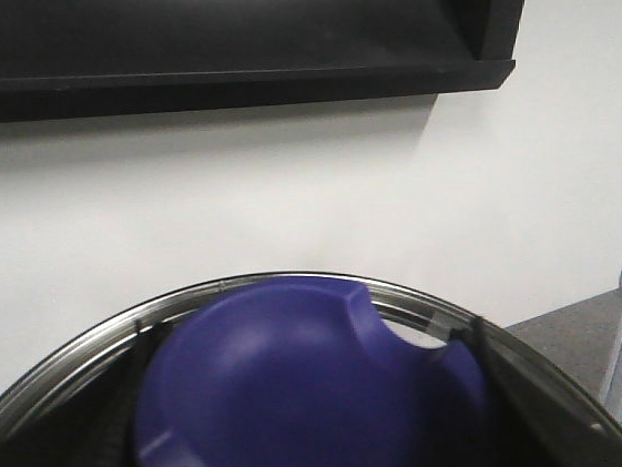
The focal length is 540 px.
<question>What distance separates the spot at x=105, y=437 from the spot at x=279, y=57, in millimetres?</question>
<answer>Somewhere around 294 millimetres.</answer>
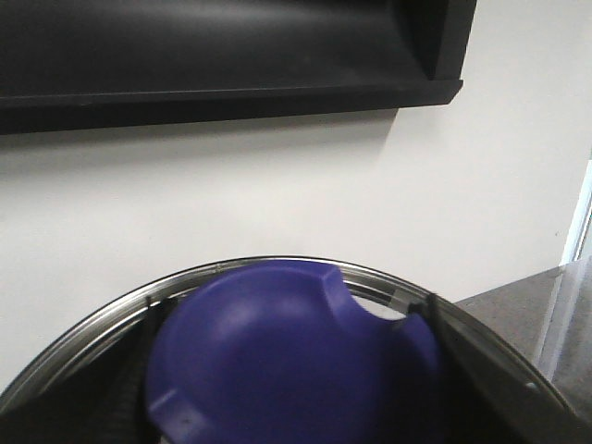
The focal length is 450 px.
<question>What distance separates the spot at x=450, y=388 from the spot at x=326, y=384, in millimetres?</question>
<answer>Somewhere around 25 millimetres.</answer>
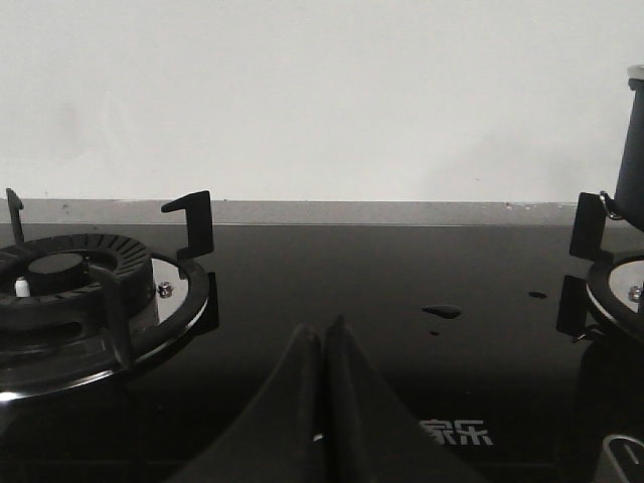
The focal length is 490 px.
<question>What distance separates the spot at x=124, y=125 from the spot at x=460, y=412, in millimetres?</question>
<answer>Somewhere around 451 millimetres.</answer>
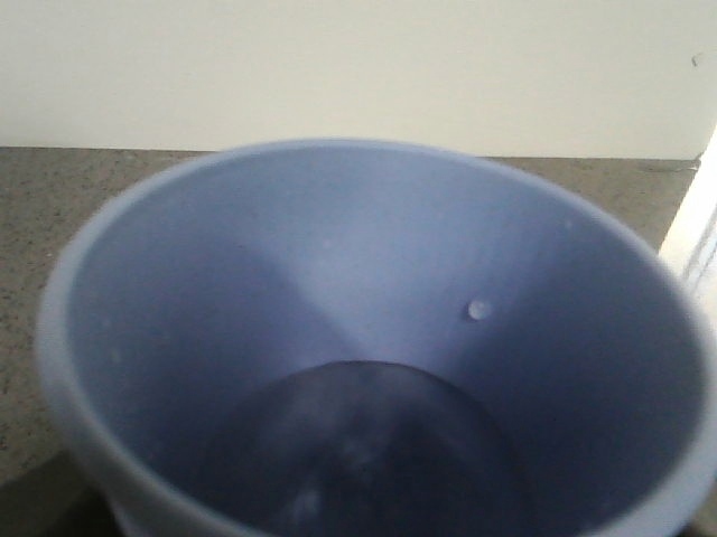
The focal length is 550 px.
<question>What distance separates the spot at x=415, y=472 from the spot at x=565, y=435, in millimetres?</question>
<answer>Somewhere around 37 millimetres.</answer>
